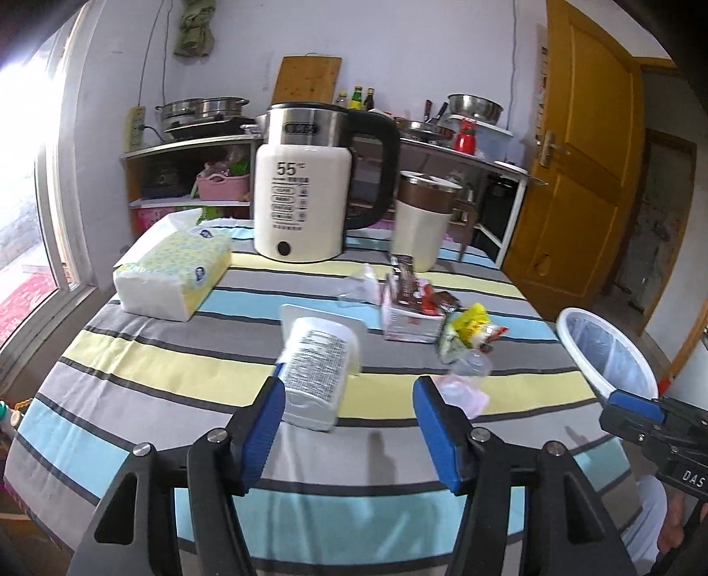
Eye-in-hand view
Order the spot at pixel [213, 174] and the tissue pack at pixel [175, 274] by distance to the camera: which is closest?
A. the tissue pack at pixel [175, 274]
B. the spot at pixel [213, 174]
A. the tissue pack at pixel [175, 274]
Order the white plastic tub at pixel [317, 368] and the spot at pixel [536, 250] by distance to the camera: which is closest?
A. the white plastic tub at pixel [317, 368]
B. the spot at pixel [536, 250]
A. the white plastic tub at pixel [317, 368]
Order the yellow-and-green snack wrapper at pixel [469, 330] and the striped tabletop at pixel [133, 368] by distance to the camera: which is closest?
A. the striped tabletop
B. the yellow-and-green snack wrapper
A. the striped tabletop
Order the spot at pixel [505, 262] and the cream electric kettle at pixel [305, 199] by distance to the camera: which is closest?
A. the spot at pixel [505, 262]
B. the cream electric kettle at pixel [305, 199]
B. the cream electric kettle at pixel [305, 199]
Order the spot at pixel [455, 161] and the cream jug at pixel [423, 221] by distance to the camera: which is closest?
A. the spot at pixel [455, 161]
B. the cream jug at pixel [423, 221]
B. the cream jug at pixel [423, 221]
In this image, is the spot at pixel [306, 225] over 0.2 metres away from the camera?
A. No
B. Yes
B. Yes
